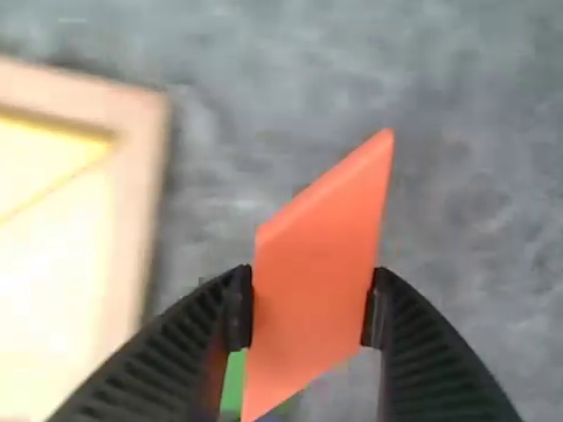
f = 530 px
the flat orange parallelogram located at (314, 262) depth estimate: 5 in
pixel (39, 130) camera distance: 5 in
pixel (290, 112) → the flat orange parallelogram located at (314, 262) length: 2 in
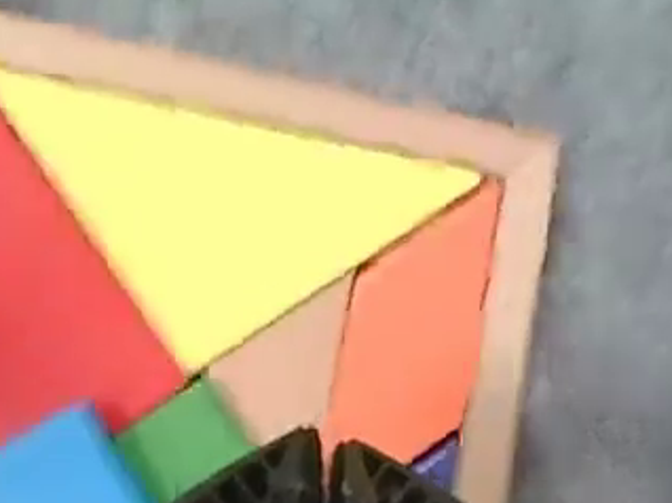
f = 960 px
pixel (472, 153) depth estimate: 8 in
pixel (98, 17) camera distance: 8 in
